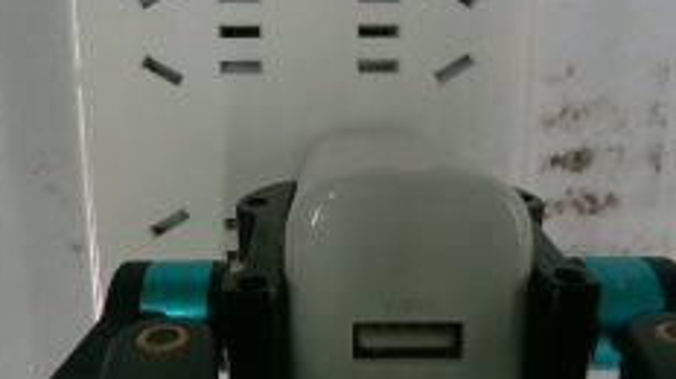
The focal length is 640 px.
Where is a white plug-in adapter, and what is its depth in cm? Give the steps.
Position in the image: (409, 231)
Endpoints: (292, 339), (520, 339)
Size in pixels = 520 - 292 = 228 px
Actual size ≈ 2.9 cm
Distance from the camera = focal length * actual size / size in pixels = 640 * 2.9 / 228 = 8.1 cm
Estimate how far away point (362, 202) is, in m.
0.075
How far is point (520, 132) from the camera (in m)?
0.121
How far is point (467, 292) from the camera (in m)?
0.078
